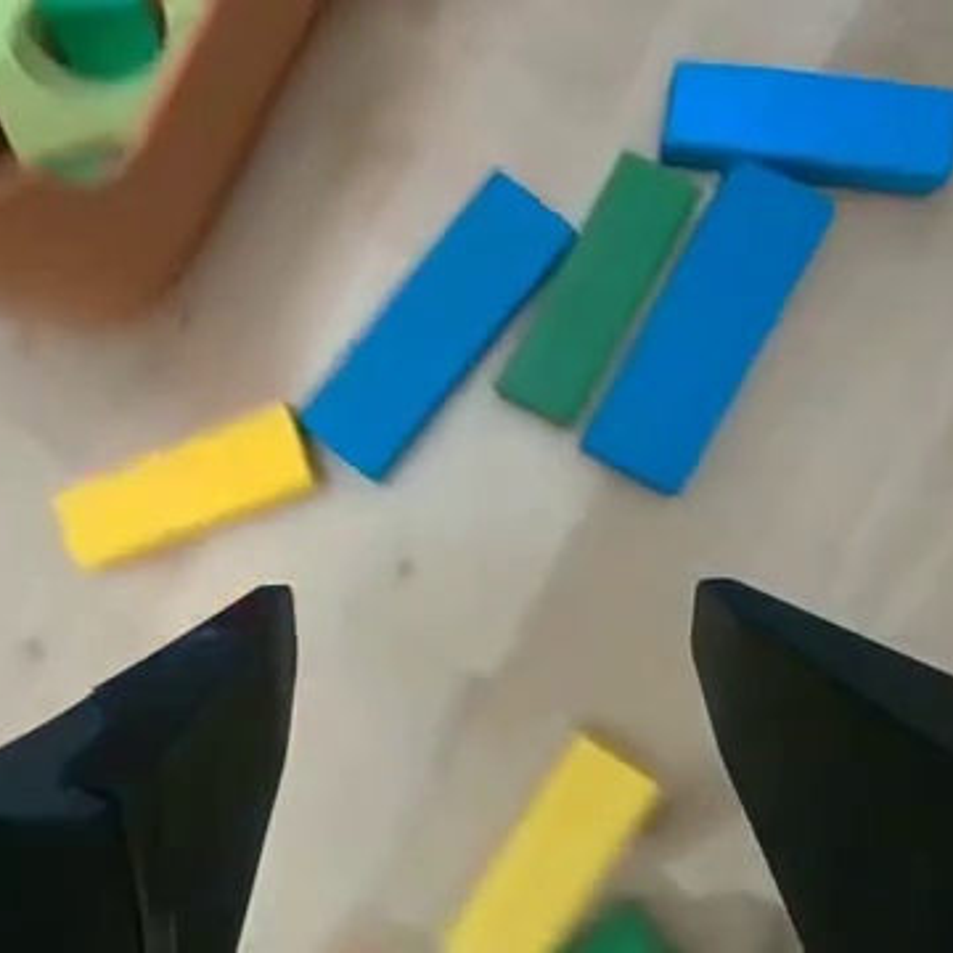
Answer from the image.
Depth-wise, along the approach, the yellow block @ [594, 803] lies in front of the fingers by 9.0 cm.
The up/down move of the end effector in its own frame that lines it up with the yellow block @ [594, 803] is 10.3 cm down.
Measured against the claw, the yellow block @ [594, 803] lies right.
